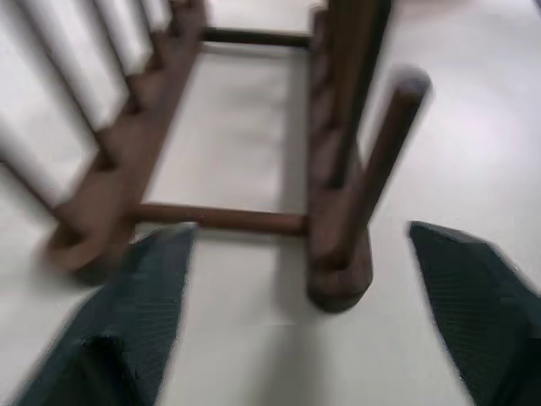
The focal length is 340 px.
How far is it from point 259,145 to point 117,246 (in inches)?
3.79

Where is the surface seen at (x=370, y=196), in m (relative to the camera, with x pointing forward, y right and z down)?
(0.097, 0.029, -0.002)

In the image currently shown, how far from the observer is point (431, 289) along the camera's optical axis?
0.297 feet

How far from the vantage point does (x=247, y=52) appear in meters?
0.258

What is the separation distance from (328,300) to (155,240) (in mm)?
72

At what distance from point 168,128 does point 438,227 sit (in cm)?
16.3

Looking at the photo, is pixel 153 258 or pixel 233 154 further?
pixel 233 154

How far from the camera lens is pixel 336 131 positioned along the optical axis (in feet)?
0.563

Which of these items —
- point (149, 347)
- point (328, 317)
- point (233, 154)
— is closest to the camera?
point (149, 347)

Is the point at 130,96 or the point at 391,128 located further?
the point at 130,96

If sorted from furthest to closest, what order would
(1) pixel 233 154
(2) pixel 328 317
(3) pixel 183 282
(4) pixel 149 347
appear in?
(1) pixel 233 154
(2) pixel 328 317
(3) pixel 183 282
(4) pixel 149 347

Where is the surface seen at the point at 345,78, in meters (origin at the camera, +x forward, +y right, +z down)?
(0.131, 0.029, -0.050)

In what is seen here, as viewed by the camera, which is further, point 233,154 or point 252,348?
point 233,154

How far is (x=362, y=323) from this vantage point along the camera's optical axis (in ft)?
0.431

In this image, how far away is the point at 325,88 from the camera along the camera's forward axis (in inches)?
7.54

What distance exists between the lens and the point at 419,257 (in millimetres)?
97

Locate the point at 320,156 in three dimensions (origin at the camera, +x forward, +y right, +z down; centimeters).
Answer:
(16.1, 2.4, -2.3)

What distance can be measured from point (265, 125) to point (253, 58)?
0.077m

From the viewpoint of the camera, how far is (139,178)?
0.164 m

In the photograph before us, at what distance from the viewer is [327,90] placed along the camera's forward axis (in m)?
0.188

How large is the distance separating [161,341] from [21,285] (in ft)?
0.342

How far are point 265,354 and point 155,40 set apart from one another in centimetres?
18.5

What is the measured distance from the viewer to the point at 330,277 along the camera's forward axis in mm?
124
